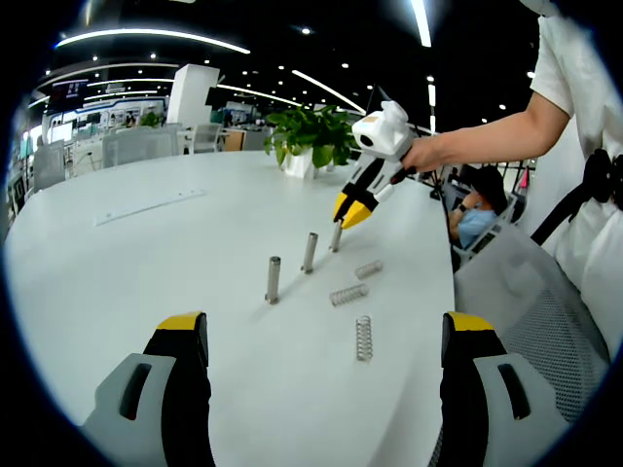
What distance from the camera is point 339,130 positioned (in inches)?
25.78

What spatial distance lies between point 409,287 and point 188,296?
1.013 ft

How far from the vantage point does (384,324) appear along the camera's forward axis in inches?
8.66

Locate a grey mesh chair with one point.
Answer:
[545, 322]

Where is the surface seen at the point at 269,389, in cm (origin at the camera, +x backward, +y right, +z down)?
(-12.8, -4.2, 13.3)

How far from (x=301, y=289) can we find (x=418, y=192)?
3.747ft

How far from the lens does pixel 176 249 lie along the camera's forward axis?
9.88 inches

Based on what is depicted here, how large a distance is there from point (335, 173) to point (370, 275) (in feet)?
2.574

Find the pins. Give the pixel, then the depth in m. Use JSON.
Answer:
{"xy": [274, 278], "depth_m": 0.201}

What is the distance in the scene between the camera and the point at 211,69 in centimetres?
381.3

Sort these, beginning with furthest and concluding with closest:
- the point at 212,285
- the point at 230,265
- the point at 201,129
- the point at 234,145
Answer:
1. the point at 234,145
2. the point at 201,129
3. the point at 230,265
4. the point at 212,285

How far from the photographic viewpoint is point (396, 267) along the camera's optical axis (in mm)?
344

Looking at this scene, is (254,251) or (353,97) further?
(353,97)

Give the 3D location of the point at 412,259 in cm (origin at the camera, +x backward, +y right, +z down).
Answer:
(-37.9, 18.4, 6.2)

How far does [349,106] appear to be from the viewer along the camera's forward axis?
5538 mm

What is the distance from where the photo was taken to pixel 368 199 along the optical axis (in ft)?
0.972

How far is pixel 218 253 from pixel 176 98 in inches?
240.62

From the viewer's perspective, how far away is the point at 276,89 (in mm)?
5459

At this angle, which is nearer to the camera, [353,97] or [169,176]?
[169,176]
